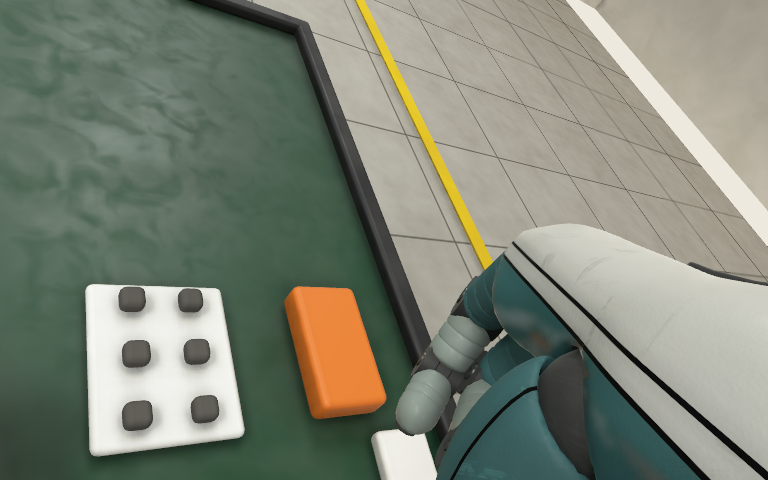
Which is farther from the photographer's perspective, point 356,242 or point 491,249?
point 491,249

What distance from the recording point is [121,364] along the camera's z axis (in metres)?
0.304

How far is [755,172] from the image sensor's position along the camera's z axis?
17.487 feet

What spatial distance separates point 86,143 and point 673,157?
5006 millimetres

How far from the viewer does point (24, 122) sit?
0.377m

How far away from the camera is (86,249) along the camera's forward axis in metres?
0.344

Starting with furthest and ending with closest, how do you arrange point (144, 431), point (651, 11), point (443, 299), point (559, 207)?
point (651, 11) → point (559, 207) → point (443, 299) → point (144, 431)

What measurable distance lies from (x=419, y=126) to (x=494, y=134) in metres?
0.606

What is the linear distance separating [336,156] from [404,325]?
0.632 ft

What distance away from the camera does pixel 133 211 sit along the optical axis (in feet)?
1.244

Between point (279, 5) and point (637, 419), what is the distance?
283.5cm

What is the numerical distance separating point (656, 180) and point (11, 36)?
4237 millimetres

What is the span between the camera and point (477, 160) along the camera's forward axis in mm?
2718

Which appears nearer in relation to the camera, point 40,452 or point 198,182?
point 40,452

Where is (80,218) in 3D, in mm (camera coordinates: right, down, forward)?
(-192, -14, 355)

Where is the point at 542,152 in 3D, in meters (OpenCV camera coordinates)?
(0.910, -0.502, 3.211)

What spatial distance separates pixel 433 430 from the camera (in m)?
0.400

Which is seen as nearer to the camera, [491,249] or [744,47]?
[491,249]

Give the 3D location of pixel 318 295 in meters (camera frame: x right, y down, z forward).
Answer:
(-0.046, 0.039, 0.391)

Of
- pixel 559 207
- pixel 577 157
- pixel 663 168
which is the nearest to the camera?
pixel 559 207

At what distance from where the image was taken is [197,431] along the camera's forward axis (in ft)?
0.996

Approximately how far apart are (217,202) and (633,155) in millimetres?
4187

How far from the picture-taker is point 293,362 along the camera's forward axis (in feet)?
1.223
